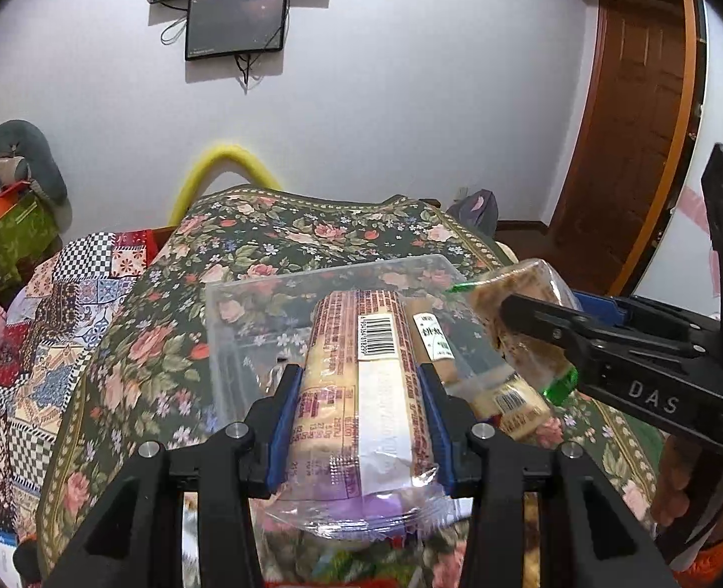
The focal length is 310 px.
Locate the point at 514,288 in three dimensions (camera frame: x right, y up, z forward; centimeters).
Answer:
(7.9, 0.3, 14.5)

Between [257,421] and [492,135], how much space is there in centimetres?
186.9

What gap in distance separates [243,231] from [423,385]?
442 millimetres

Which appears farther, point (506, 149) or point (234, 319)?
point (506, 149)

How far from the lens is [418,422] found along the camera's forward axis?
0.291ft

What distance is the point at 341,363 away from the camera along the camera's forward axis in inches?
4.36

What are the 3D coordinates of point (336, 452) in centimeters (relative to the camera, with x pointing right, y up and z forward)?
(-0.7, -4.5, 8.0)

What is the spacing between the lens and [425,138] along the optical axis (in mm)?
1407

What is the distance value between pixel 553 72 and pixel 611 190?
0.828 metres

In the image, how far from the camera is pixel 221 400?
0.173 meters

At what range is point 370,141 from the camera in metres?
1.341

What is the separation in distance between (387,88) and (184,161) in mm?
970

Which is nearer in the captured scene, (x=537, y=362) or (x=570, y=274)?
(x=537, y=362)

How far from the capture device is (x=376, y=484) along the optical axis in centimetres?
7.5

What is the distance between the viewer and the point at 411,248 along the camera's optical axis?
0.542m

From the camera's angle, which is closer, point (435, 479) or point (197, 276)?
point (435, 479)

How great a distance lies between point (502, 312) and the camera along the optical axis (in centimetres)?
14.5
